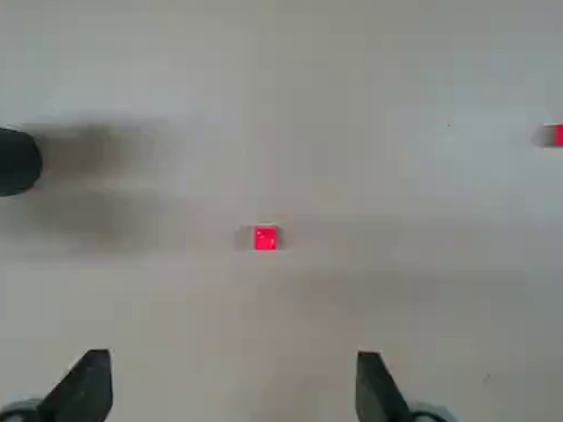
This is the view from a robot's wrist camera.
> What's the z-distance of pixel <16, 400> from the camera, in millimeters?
Estimated at 646 millimeters.
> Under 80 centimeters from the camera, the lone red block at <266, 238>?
yes
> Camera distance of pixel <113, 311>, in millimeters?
Maybe 646 millimeters.
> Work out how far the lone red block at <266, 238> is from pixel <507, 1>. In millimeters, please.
Best guess: 494 millimeters.
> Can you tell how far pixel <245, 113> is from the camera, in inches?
I'd estimate 25.1 inches.
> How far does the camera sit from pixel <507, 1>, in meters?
0.652 meters, roughly.
